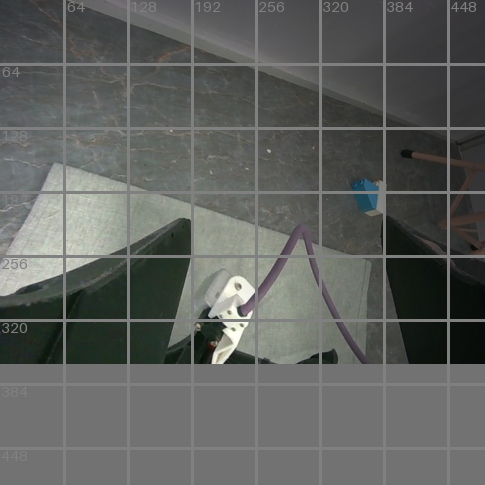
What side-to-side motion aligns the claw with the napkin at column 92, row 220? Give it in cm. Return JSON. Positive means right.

{"right_cm": -22.2}

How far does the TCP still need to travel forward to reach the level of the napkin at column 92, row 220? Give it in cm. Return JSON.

{"result_cm": 12.3}

